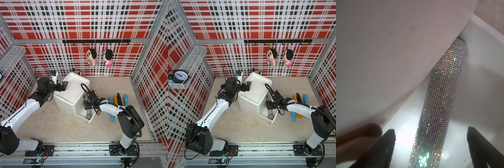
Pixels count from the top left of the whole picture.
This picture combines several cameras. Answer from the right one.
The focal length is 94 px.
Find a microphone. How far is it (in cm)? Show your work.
Position in the image: (440, 101)
Endpoints: (424, 100), (451, 107)
Size in the image = sqrt((451 - 424)^2 + (107 - 100)^2) = 28 px
Actual size ≈ 3.8 cm
Distance = focal length * actual size / size in the image = 94 * 3.8 / 28 = 12.8 cm
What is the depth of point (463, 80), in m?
0.157
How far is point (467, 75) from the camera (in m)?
0.156
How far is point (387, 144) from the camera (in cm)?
8.0
